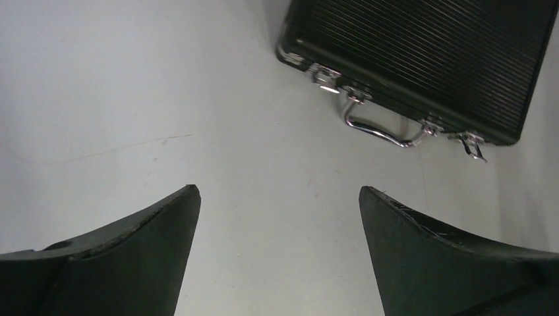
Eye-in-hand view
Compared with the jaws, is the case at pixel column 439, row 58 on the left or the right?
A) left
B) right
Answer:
B) right
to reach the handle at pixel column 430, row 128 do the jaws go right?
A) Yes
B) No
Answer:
A) Yes
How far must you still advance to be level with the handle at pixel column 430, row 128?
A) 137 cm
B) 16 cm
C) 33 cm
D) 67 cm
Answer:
B) 16 cm
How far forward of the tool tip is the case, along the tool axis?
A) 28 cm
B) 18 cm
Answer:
B) 18 cm
